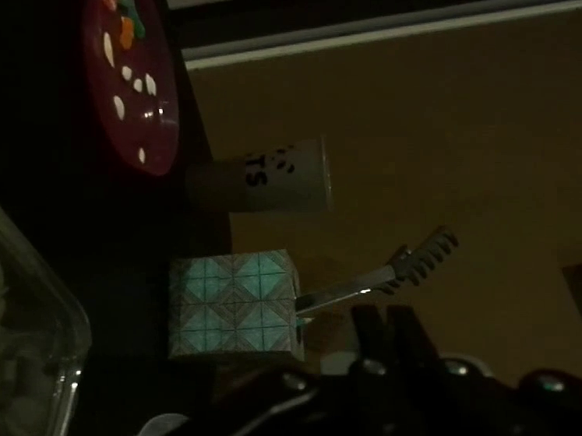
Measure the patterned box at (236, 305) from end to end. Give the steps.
True span ≈ 13.0 cm
Opposite edges: (170, 305), (294, 305)
Span in the image = 294 - 170 = 124 px
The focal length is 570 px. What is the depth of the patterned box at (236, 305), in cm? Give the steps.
Depth = focal length × true span / span in the image = 570 × 13.0 / 124 = 59.8 cm
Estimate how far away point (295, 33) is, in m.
2.118
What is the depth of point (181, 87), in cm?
70.6
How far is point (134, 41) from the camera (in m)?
0.539
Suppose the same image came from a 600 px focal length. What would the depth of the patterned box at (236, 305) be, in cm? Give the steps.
Depth = focal length × true span / span in the image = 600 × 13.0 / 124 = 62.9 cm
